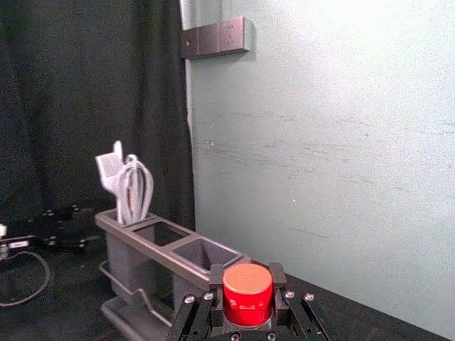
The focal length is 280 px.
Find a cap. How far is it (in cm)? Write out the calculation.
Location: (248, 293)
Edge pixels: (223, 295), (273, 295)
Size in the image = 273 - 223 = 50 px
Physical size: about 2.5 cm
Distance from the camera = focal length * physical size / size in the image = 280 * 2.5 / 50 = 14.0 cm
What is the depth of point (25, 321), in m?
0.404
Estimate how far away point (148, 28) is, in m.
0.883
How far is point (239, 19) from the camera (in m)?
0.771
